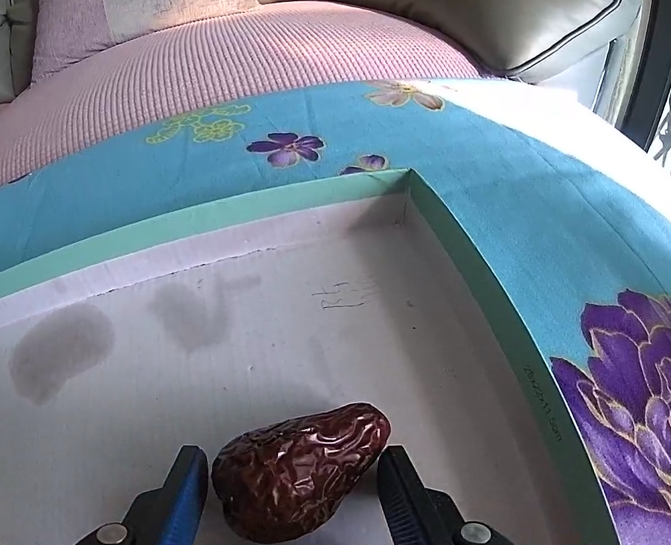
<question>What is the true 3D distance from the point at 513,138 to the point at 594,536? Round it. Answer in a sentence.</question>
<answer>The vector from the point at 513,138 to the point at 594,536 has a length of 10 inches.</answer>
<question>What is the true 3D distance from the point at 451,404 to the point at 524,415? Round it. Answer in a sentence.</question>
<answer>The vector from the point at 451,404 to the point at 524,415 has a length of 1 inch.</answer>
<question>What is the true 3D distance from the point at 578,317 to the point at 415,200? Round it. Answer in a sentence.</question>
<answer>The vector from the point at 578,317 to the point at 415,200 has a length of 4 inches.</answer>
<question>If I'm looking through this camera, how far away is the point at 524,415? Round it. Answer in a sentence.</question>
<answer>The camera is separated from the point at 524,415 by 5 inches.</answer>
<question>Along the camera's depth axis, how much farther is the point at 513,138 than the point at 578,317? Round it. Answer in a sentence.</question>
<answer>How much farther the point at 513,138 is than the point at 578,317 from the camera: 4 inches.</answer>
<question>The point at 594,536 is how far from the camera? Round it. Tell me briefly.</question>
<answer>The point at 594,536 sits 3 inches from the camera.</answer>
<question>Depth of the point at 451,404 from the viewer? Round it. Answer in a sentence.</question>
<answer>Looking through the camera, the point at 451,404 is about 5 inches away.</answer>
